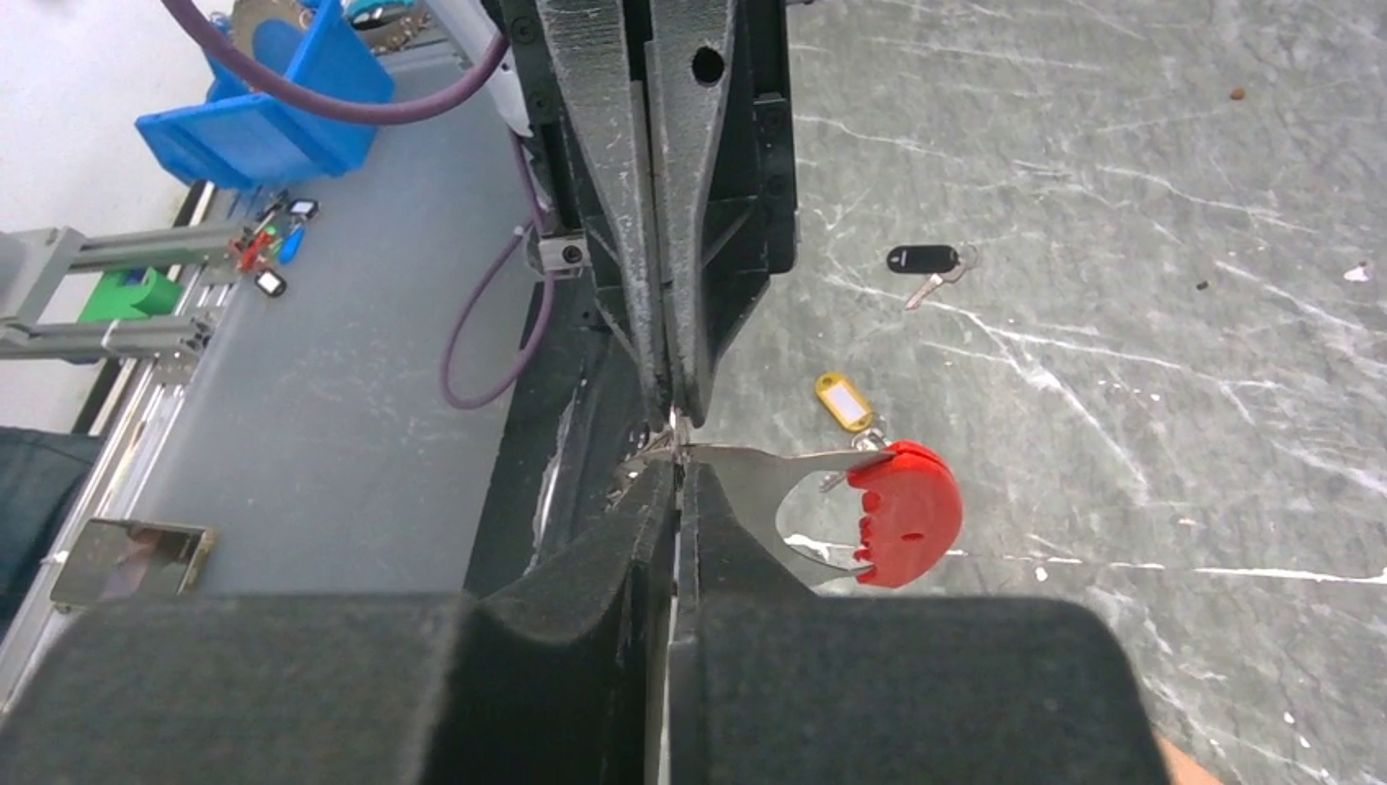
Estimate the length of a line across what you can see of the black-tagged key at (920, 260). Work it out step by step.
Real span: about 4.9 cm
Edges: (887, 260), (959, 260)
Span in pixels = 959 - 887 = 72 px
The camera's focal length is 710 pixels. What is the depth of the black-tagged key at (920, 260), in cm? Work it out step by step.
Depth = focal length * real span / span in pixels = 710 * 4.9 / 72 = 48.3 cm
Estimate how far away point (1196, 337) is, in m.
0.426
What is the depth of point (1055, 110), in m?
0.526
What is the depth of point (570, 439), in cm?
52.8
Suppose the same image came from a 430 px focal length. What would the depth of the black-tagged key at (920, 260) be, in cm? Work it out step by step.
Depth = focal length * real span / span in pixels = 430 * 4.9 / 72 = 29.3 cm
